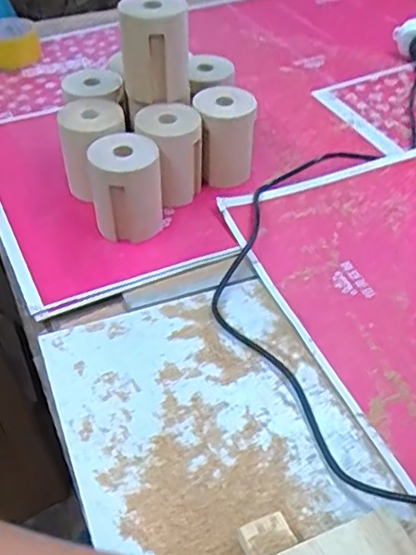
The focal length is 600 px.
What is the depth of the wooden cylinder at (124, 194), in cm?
69.2
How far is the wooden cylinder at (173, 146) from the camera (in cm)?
73.7
